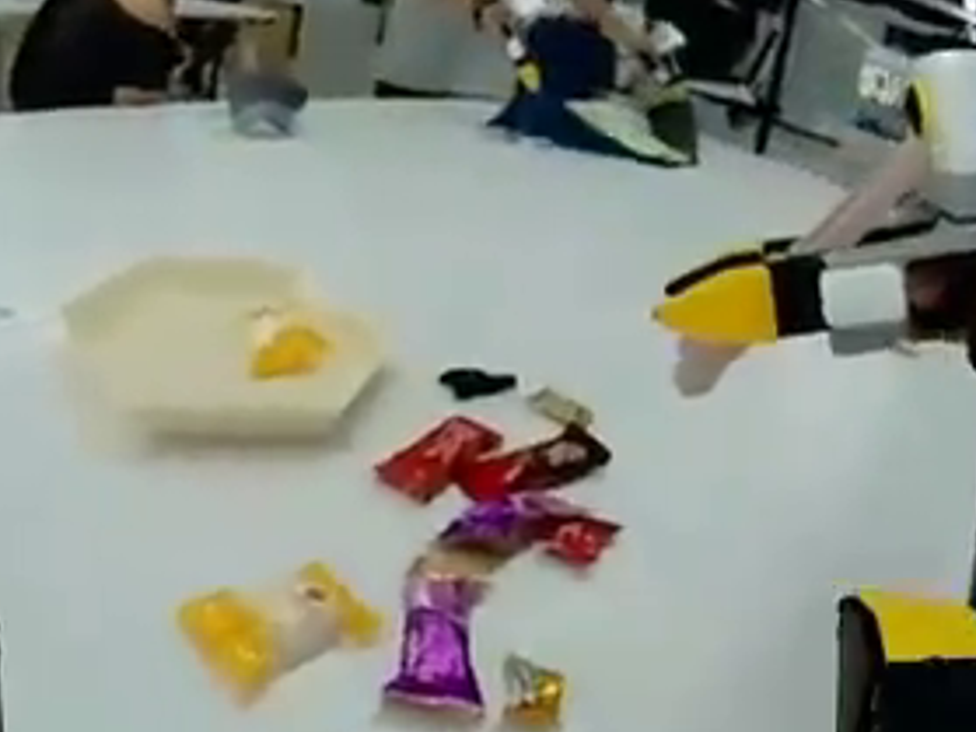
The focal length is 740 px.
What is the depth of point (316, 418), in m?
0.40
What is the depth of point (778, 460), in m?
0.46
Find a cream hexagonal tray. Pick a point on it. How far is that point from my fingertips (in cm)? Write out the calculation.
Where the fingertips would meet: pixel (390, 554), depth ≈ 12.4 cm
Cream hexagonal tray: pixel (218, 348), depth ≈ 47.2 cm
Ahead = object depth - fingertip depth = 47.2 - 12.4 = 34.8 cm
Right of the fingertips ≈ -11.9 cm
Down from the fingertips ≈ 0.2 cm
Distance = sqrt(ahead^2 + right^2 + down^2) = sqrt(34.8^2 + (-11.9)^2 + 0.2^2) = 36.8 cm
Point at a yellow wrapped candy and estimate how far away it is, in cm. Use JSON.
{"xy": [274, 625], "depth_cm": 26.4}
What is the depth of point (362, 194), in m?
0.85
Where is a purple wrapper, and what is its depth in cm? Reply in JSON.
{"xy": [435, 642], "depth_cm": 27.0}
